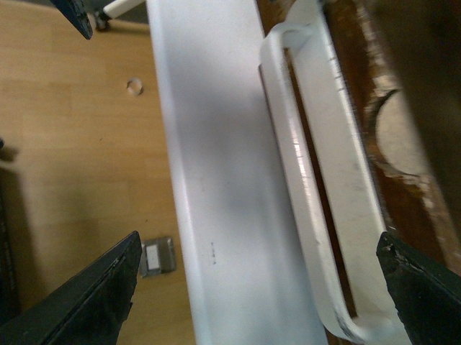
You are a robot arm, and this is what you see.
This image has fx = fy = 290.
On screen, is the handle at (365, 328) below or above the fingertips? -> The handle at (365, 328) appears below the fingertips in the 2D image.
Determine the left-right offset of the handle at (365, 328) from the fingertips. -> Probably 5.2 cm to the right.
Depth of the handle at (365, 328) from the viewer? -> Estimated at 12.5 cm.
